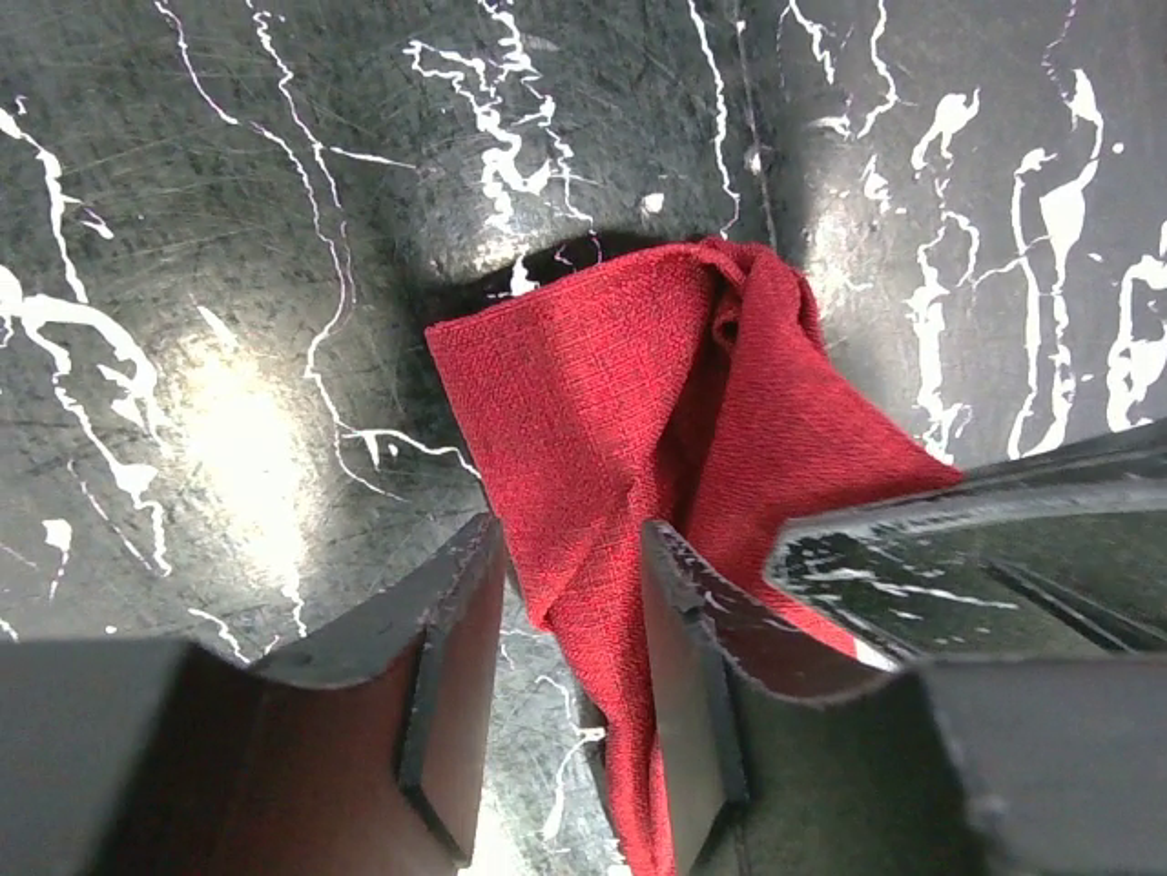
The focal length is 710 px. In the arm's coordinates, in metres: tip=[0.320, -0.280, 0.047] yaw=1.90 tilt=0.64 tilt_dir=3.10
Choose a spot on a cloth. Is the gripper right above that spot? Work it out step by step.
Cloth: pixel (662, 384)
Where the gripper would land: (564, 516)
Error right in the picture ≈ 0.020 m
Error up in the picture ≈ 0.030 m
Picture right, in the arm's axes = (cos(yaw), sin(yaw)) = (cos(1.90), sin(1.90)) = (-0.323, 0.946)
Picture up, in the arm's axes = (-sin(yaw), cos(yaw)) = (-0.946, -0.323)
Move = error right · picture right + error up · picture up = 0.020 · (-0.323, 0.946) + 0.030 · (-0.946, -0.323) = (-0.035, 0.009) m
Goal = tip + move = (0.320, -0.280) + (-0.035, 0.009) = (0.285, -0.271) m
Length of the move = √((-0.035)² + 0.009²) = 0.036 m
Lined up (within 0.02 m)? 0.036 ≥ 0.02, so no
